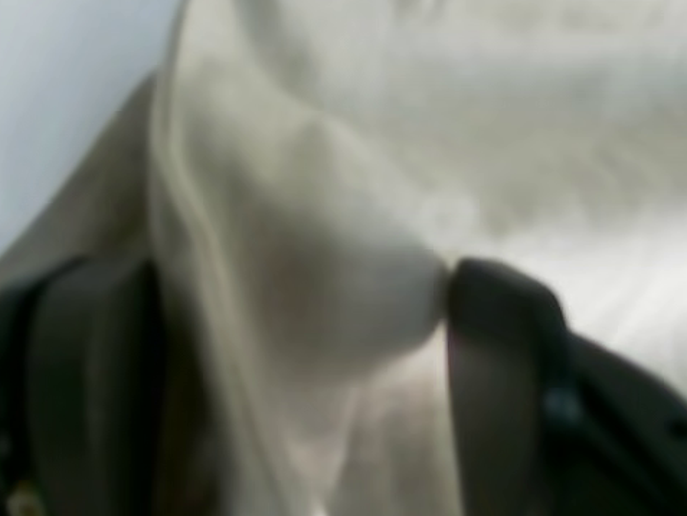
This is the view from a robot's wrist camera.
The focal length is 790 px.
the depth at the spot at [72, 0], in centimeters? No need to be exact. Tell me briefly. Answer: Approximately 15 centimeters.
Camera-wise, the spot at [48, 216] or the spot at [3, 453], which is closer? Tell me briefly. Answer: The spot at [3, 453] is nearer the lens.
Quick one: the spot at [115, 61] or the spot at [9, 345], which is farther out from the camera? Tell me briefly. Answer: The spot at [115, 61] is the more distant one.
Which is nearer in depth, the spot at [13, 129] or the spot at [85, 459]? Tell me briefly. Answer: Pretty sure it's the spot at [85, 459].
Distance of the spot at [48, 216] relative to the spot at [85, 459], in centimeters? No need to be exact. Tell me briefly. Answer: About 7 centimeters.
